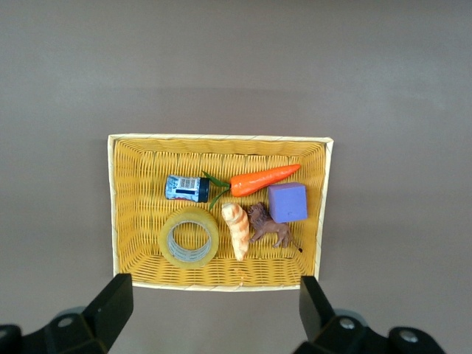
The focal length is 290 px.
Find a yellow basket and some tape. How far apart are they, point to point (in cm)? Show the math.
Yellow basket: pixel (141, 158), depth ≈ 54.0 cm
Tape: pixel (184, 258), depth ≈ 54.0 cm
Difference across the image ≈ 20.5 cm
Depth difference = 54.0 - 54.0 = 0.0 cm
Total distance = √(difference across the image² + depth difference²) = √(20.5² + 0.0²) = 20.5 cm
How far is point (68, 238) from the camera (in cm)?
56.5
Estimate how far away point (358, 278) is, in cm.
59.7
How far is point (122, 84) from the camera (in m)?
0.52
